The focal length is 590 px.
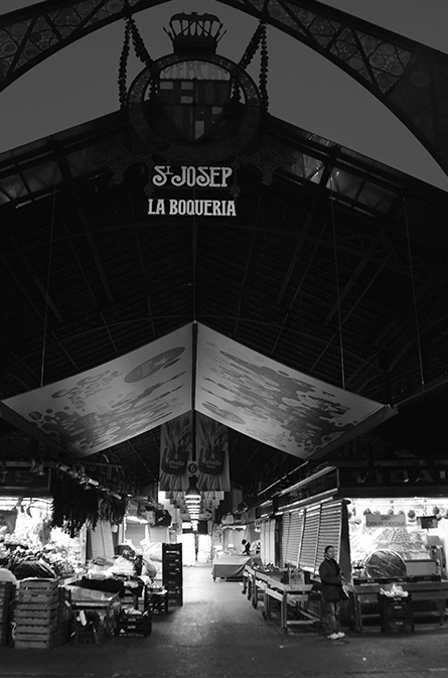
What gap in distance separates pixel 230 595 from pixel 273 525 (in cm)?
461

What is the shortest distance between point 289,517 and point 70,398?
505 inches

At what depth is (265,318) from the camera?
15332 mm

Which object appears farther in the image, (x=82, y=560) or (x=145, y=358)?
(x=82, y=560)

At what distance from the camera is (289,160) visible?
9.76 meters

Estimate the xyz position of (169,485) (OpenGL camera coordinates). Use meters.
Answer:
(-1.53, -4.11, -16.62)

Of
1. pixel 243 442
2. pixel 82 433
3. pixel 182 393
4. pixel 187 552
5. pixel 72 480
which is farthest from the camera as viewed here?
pixel 187 552

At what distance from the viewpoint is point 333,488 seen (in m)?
13.0

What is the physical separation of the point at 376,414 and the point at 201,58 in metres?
5.06

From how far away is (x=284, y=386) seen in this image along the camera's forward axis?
9067 mm

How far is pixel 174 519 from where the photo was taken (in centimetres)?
4267

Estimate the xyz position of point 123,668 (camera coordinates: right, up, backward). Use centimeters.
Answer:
(-130, -424, -765)

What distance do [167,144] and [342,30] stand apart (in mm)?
2261

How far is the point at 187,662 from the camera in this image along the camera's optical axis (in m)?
8.02

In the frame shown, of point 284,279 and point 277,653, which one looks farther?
point 284,279

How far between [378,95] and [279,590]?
1017cm

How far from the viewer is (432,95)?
600cm

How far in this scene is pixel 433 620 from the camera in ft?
38.0

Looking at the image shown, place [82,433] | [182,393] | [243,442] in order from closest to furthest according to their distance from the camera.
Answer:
[82,433] < [182,393] < [243,442]

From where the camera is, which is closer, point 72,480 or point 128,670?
point 128,670

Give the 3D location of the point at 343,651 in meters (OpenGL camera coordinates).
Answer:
(1.79, -4.66, -8.93)

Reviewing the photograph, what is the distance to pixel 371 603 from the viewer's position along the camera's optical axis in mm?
11367

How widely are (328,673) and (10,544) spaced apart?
870 cm
